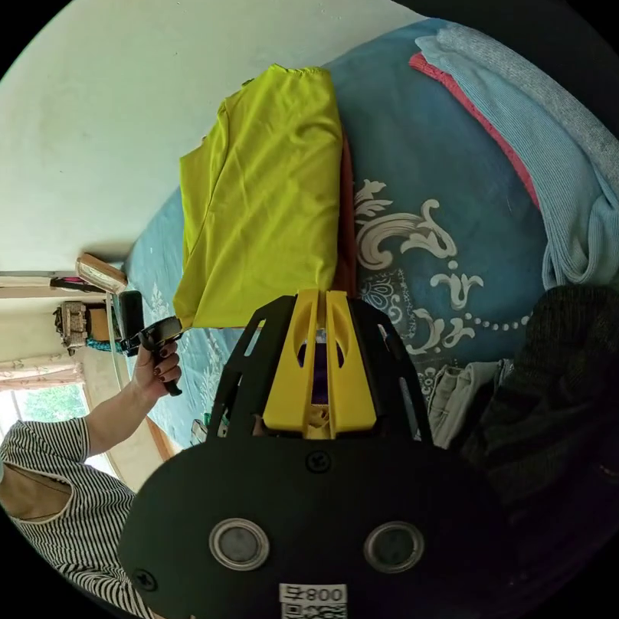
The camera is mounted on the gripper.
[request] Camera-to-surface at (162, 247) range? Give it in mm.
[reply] 681 millimeters
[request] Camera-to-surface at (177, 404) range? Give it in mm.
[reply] 684 millimeters
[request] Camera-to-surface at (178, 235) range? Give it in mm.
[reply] 615 millimeters
